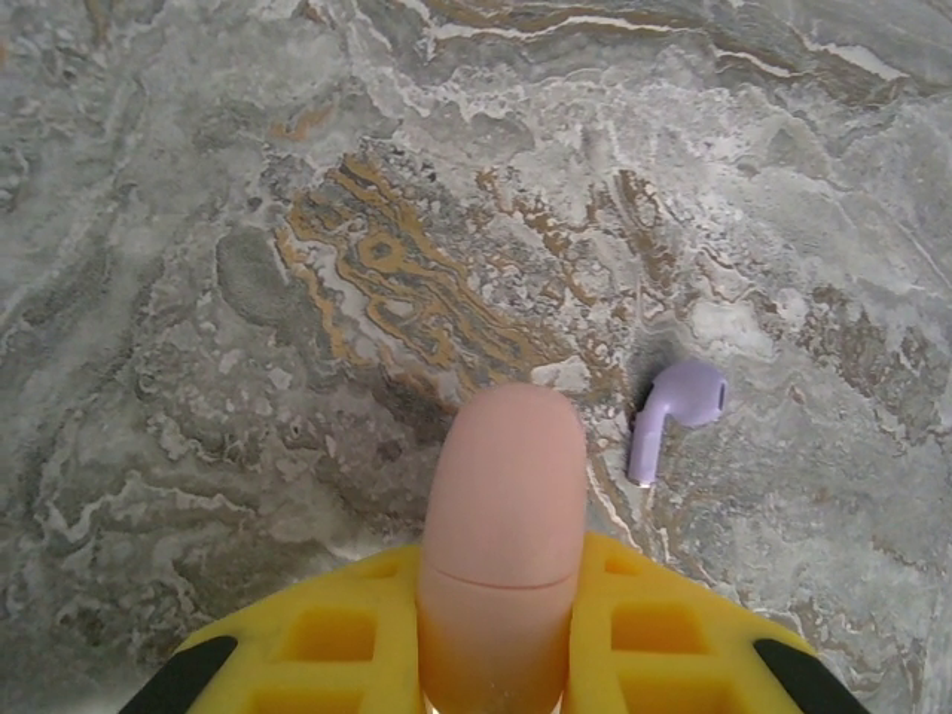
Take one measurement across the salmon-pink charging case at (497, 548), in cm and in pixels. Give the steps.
True size: about 1.9 cm
Endpoints: (422, 543), (581, 555)
Size in the image = sqrt((581 - 422)^2 + (555 - 543)^2) = 159 px
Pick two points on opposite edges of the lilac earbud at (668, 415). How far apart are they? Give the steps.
True size: about 2.8 cm
Endpoints: (629, 454), (716, 368)
Size in the image = sqrt((716 - 629)^2 + (454 - 368)^2) = 122 px
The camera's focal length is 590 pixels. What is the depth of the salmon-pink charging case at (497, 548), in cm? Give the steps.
Distance = focal length * true size / size in the image = 590 * 1.9 / 159 = 7.1 cm
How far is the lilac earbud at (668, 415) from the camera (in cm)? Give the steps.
Distance = focal length * true size / size in the image = 590 * 2.8 / 122 = 13.5 cm
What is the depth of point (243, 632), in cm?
6.2
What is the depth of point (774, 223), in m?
0.170
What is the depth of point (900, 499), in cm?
22.8
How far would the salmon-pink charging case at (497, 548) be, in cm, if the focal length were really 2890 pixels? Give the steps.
Distance = focal length * true size / size in the image = 2890 * 1.9 / 159 = 34.5 cm
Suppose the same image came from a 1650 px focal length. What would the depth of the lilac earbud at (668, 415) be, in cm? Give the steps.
Distance = focal length * true size / size in the image = 1650 * 2.8 / 122 = 37.9 cm
